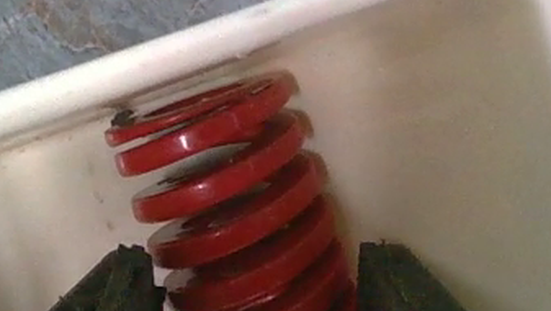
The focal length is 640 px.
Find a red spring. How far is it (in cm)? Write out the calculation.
Location: (260, 285)
Edge pixels: (167, 291), (334, 234)
Size in the image = sqrt((334 - 167)**2 + (291 - 234)**2) = 176 px
Real size ~ 2.5 cm
Distance from the camera = focal length * real size / size in the image = 640 * 2.5 / 176 = 9.1 cm
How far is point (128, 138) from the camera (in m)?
0.090
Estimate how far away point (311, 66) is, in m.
0.113
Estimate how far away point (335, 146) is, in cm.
11.9
